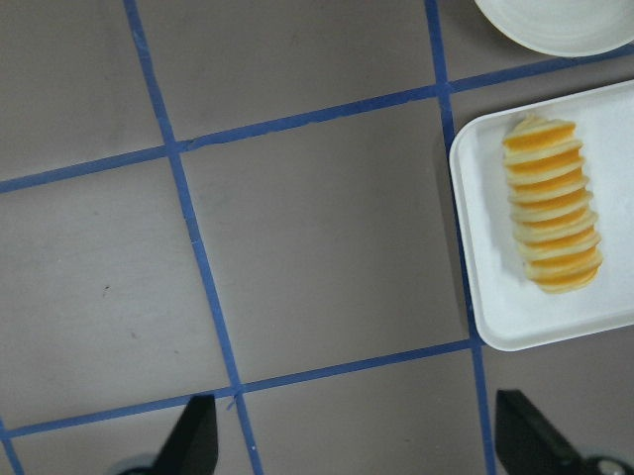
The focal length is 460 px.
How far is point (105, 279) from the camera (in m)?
0.42
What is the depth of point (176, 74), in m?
0.38
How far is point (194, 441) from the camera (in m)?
0.12
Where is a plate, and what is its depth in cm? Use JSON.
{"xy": [518, 317], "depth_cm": 43.9}
